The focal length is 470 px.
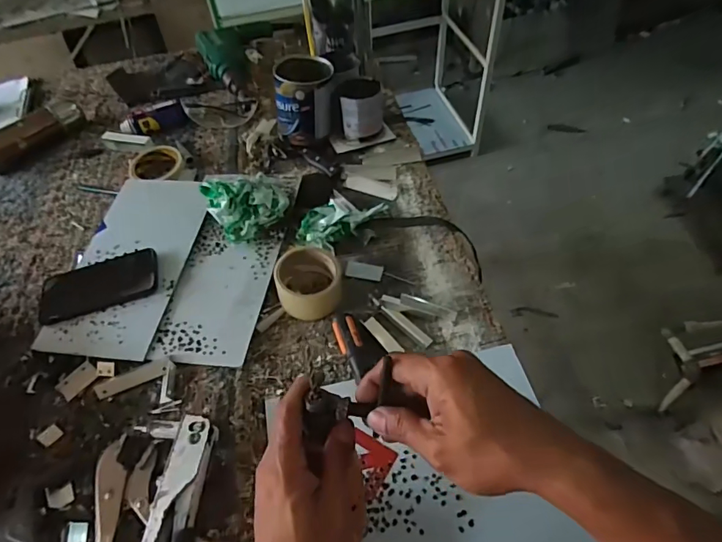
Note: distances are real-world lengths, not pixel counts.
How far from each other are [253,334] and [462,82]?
2451mm

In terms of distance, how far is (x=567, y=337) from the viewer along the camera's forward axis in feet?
5.78

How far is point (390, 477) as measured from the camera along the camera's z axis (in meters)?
0.48

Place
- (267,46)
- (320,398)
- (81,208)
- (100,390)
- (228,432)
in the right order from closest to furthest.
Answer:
(320,398) → (228,432) → (100,390) → (81,208) → (267,46)

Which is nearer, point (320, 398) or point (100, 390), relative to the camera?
point (320, 398)

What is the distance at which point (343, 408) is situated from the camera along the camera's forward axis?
1.104 ft

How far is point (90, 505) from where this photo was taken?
47.7 cm

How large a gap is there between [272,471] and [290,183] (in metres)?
0.53

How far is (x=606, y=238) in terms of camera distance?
193.7 cm

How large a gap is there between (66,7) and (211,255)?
1.79 metres

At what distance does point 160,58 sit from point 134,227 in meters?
0.63

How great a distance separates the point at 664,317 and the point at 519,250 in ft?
2.07

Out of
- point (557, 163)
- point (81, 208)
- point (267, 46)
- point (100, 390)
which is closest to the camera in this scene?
point (100, 390)

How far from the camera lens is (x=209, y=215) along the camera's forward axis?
0.71m

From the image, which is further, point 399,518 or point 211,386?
point 211,386

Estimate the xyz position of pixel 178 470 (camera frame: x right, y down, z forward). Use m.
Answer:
(-0.186, 0.202, 0.465)

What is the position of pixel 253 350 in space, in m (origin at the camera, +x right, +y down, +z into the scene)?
(-0.138, 0.101, 0.586)

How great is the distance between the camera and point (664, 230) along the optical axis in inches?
72.84

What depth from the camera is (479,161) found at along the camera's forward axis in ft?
7.38

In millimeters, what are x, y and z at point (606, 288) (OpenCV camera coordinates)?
(923, 65, 1803)

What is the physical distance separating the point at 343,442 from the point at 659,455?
4.422 ft

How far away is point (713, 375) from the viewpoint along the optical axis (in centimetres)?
123.1

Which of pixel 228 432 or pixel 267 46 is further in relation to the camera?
pixel 267 46
